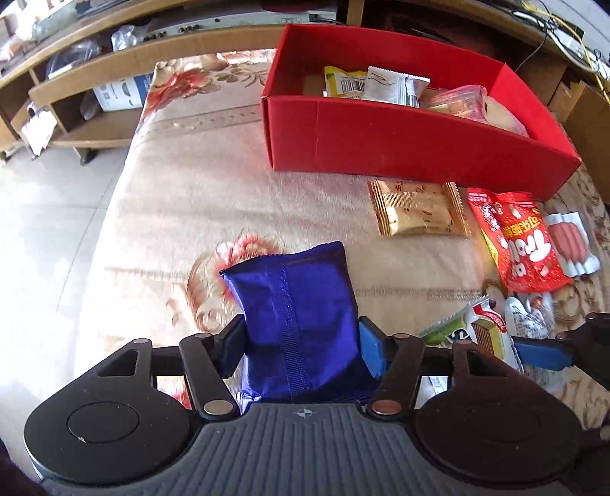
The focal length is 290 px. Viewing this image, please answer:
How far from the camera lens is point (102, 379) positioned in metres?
0.062

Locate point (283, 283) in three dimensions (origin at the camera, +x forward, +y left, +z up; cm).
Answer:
(14.8, 1.1, -1.3)

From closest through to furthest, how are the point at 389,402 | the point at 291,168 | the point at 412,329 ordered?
the point at 389,402
the point at 412,329
the point at 291,168

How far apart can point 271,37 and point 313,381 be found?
0.388 meters

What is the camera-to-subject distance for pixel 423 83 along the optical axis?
10.11 inches

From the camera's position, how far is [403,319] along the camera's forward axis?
171mm

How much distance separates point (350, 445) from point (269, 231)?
16.1cm

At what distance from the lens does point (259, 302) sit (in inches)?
5.61

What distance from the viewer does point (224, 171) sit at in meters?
0.222

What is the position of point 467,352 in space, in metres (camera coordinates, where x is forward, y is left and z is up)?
(0.085, -0.057, -0.033)

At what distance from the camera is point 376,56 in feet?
0.896

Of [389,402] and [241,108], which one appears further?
[241,108]

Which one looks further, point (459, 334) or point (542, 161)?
point (542, 161)

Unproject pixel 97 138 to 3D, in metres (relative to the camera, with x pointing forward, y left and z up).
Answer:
(0.474, 0.466, 0.266)

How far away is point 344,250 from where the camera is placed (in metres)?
0.191

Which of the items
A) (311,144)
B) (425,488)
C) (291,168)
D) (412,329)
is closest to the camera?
(425,488)

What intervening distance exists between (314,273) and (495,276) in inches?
5.70

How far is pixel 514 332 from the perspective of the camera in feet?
0.533

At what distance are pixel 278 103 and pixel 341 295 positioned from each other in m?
0.124

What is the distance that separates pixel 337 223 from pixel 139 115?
566mm

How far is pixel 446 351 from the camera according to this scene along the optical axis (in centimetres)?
8.8

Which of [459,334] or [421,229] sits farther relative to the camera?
[421,229]

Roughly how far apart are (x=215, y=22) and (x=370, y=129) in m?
0.345
